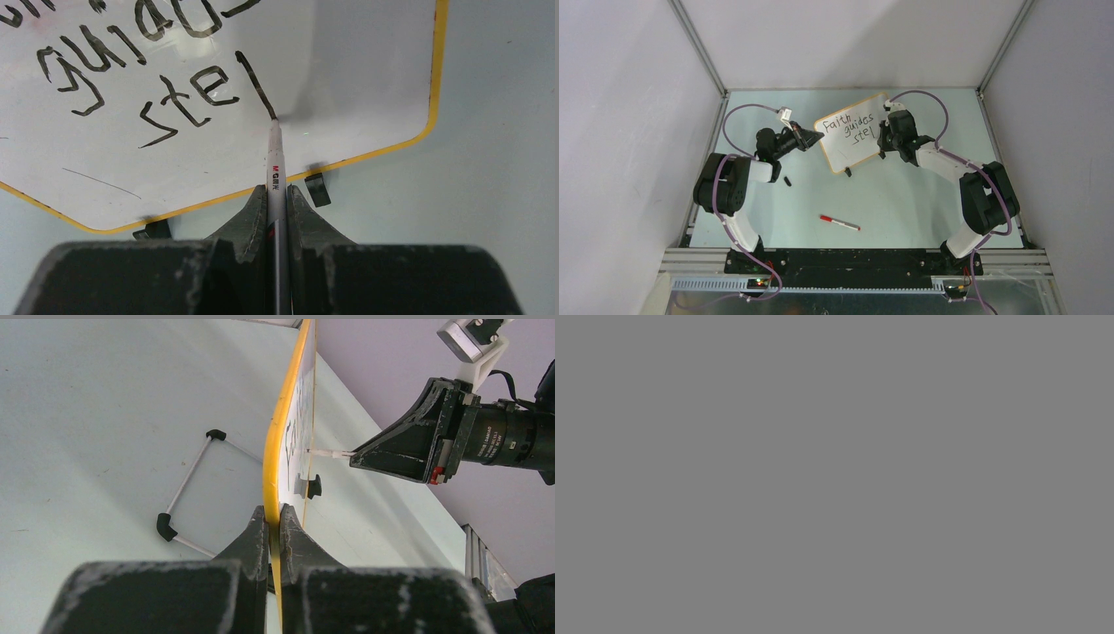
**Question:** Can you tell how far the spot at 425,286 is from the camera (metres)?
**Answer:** 0.031 metres.

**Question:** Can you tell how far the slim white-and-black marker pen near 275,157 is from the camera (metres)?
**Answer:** 0.146 metres.

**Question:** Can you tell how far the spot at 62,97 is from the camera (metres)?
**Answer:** 0.150 metres.

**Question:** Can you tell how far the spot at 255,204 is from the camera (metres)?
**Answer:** 0.110 metres.

